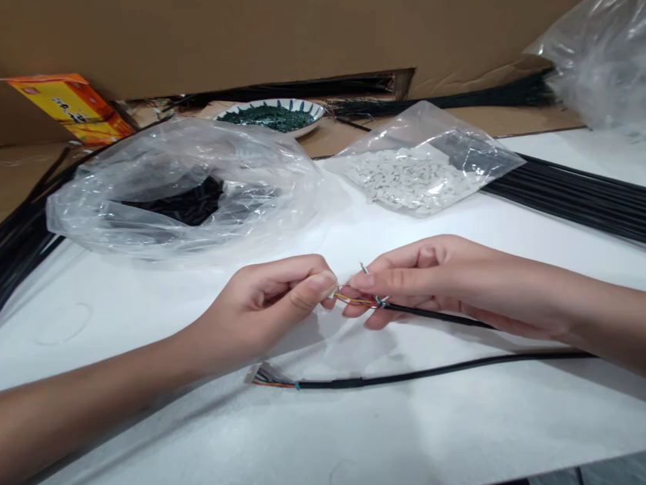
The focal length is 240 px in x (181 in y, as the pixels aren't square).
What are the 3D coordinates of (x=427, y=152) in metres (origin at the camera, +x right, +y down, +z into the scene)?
(0.127, -0.145, 0.287)

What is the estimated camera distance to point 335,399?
0.150 metres

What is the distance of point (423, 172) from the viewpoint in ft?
0.880

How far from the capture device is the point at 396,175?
0.278 m

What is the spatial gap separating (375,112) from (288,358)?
0.478 m

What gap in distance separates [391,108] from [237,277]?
0.465 m

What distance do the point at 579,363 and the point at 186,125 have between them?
0.396m

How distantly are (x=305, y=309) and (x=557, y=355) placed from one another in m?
0.175

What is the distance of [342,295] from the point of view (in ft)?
0.465

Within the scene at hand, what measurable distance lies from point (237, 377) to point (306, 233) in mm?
163

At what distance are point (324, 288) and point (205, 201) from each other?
0.234 metres

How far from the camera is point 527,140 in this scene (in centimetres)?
32.4

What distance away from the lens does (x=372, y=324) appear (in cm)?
13.3

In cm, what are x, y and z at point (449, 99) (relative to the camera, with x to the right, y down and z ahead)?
(23.2, -34.7, 42.9)

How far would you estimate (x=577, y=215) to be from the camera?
0.216 m

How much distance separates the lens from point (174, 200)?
28.9 centimetres

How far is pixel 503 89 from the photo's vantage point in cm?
39.8

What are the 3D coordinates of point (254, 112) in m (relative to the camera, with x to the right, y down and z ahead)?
(-0.118, -0.302, 0.448)
